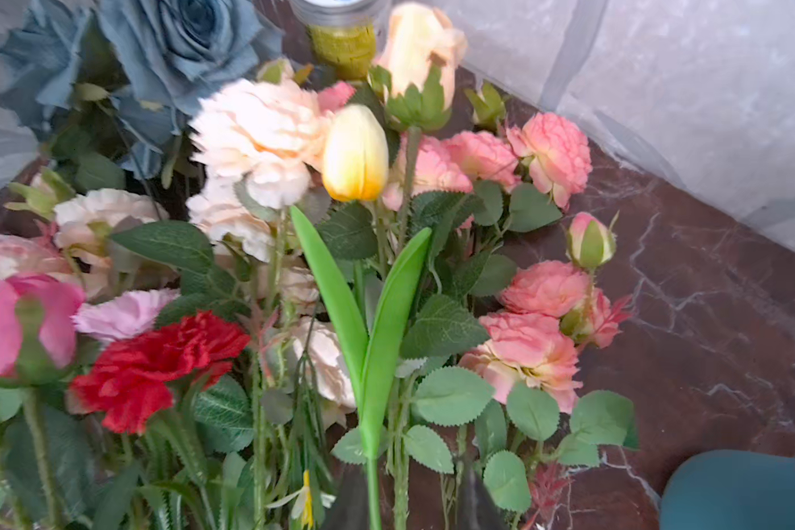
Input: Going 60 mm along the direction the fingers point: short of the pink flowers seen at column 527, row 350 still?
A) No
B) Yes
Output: B
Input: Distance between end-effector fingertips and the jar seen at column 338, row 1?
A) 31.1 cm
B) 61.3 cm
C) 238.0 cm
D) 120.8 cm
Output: A
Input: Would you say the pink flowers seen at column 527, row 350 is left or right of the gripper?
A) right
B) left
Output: A
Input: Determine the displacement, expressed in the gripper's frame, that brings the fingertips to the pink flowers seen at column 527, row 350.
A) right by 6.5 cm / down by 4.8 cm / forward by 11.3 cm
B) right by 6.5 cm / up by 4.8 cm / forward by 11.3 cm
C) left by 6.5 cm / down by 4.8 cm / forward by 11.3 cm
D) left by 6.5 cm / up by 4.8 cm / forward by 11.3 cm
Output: A
